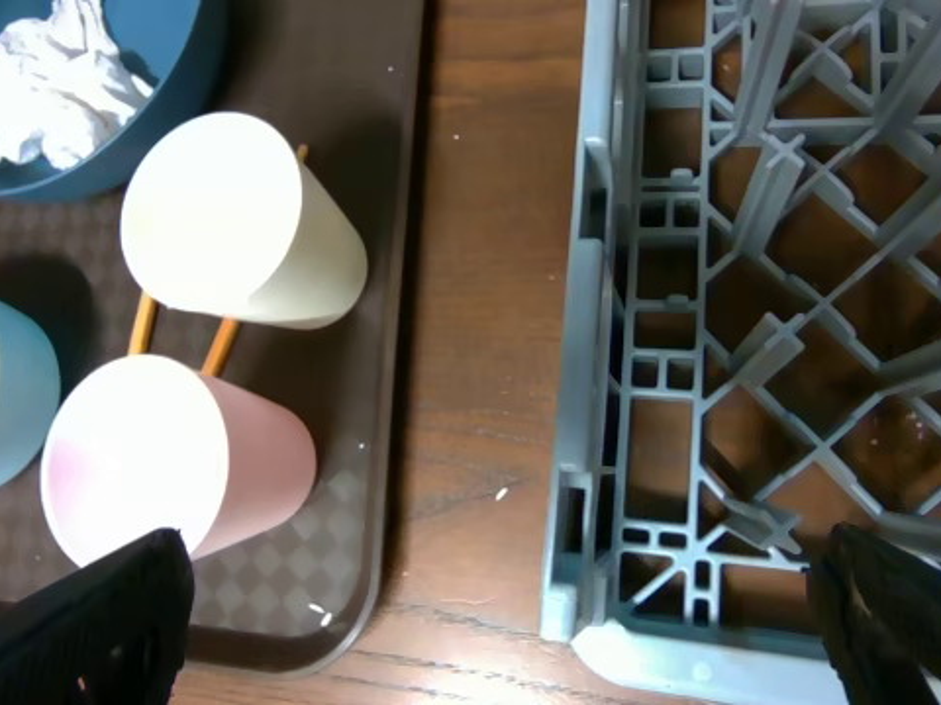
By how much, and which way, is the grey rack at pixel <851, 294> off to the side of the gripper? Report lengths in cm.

14.1cm right.

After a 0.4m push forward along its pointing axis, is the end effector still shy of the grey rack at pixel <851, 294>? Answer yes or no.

No.

